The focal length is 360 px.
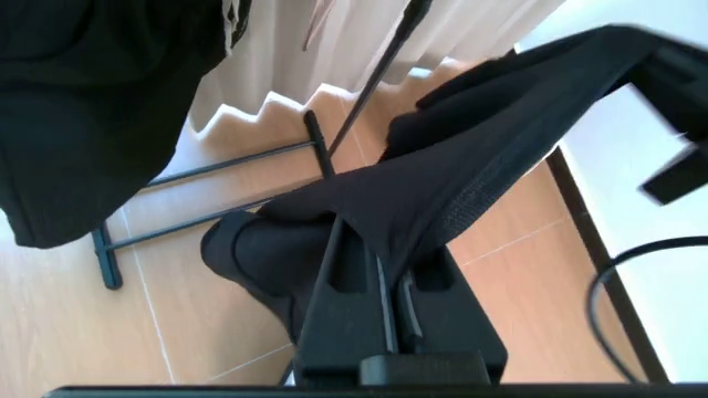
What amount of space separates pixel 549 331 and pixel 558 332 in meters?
0.040

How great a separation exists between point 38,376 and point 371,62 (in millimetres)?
1325

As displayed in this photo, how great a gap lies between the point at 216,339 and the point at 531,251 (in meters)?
1.211

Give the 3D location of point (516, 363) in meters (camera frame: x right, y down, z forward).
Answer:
(0.603, 0.596, 1.326)

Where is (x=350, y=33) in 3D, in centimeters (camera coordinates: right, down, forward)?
(-0.4, -51.3, 111.0)

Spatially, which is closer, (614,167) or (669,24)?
(669,24)

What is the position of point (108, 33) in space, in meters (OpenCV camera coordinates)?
(-0.212, -0.146, 0.314)

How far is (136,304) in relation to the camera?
1.067m

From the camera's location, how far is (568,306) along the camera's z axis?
4.712 ft

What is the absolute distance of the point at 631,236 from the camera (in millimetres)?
1359

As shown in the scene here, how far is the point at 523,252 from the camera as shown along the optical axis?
1.448 m

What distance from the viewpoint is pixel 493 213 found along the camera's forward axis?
146.9cm

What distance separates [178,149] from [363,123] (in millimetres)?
668

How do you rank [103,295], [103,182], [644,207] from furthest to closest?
[644,207] > [103,295] > [103,182]

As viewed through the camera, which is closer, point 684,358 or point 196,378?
point 196,378

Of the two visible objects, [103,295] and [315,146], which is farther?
[315,146]

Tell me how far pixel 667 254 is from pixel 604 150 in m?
0.426

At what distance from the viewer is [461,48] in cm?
145.1

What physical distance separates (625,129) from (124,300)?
1.731m

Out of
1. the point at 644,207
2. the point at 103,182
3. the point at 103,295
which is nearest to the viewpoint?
the point at 103,182

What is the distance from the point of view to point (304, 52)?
1.026 m

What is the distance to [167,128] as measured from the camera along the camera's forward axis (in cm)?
49.3

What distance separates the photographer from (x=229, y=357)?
1.096m
